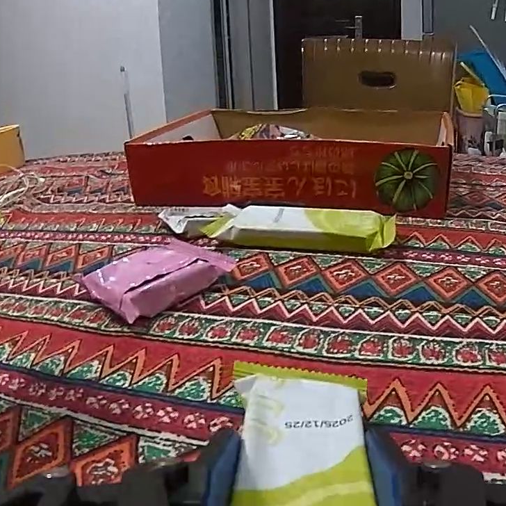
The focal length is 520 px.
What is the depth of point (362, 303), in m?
0.329
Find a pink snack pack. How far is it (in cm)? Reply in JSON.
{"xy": [144, 282], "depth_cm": 32.2}
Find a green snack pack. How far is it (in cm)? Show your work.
Location: (260, 226)
Edges: (211, 223), (395, 233)
Span in pixels = √((395 - 211)² + (233 - 223)²) = 184 px
Real span ≈ 15.2 cm
Distance = focal length · real span / span in pixels = 520 · 15.2 / 184 = 43.0 cm
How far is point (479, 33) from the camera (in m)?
2.573
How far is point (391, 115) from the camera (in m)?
0.630
